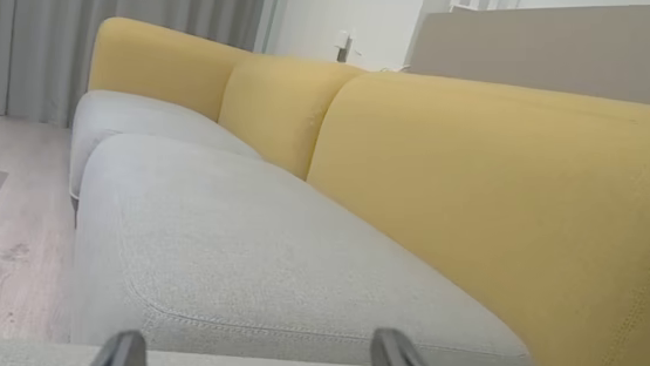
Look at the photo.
the point at (334, 58) farther than the point at (380, 251) by: 159.6 cm
nearer of the point at (101, 82) and the point at (278, 295): the point at (278, 295)
depth margin the point at (476, 183) over the point at (629, 136): 20.8 cm
measured depth of the point at (9, 25): 312.2 cm
distance between the point at (380, 251) and the point at (9, 25): 300.9 cm
Distance (the point at (334, 58), the point at (101, 82)): 106.4 cm
